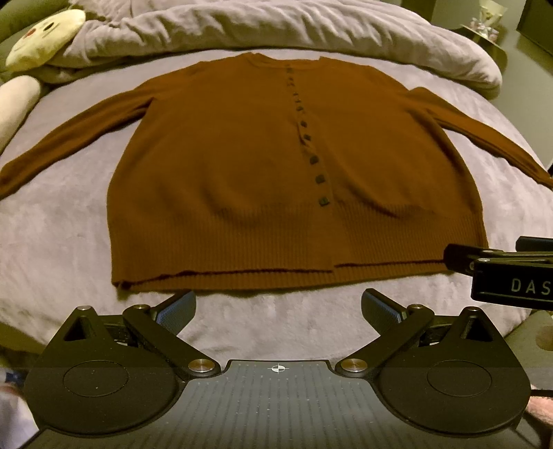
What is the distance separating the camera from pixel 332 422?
0.137ft

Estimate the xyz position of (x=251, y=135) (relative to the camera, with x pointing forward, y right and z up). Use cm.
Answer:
(31.3, -3.2, 11.8)

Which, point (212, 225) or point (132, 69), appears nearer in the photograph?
point (212, 225)

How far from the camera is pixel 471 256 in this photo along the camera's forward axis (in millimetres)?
123

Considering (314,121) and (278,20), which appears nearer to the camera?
(314,121)

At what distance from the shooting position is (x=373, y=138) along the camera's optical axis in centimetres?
32.5

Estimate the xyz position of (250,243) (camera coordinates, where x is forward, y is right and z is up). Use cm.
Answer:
(24.0, -2.5, -1.4)

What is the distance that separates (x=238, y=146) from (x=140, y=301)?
0.682 ft

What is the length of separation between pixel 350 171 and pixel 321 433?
10.66 inches

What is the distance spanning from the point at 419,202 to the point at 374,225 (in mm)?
74

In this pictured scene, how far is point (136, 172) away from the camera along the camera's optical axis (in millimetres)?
274

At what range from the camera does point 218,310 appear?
214 mm

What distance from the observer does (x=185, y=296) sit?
12.0cm

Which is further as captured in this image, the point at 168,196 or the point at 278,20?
the point at 278,20

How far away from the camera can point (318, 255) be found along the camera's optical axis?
0.236 m

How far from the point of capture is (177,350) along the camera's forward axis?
0.217 feet

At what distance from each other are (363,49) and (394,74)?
130 mm
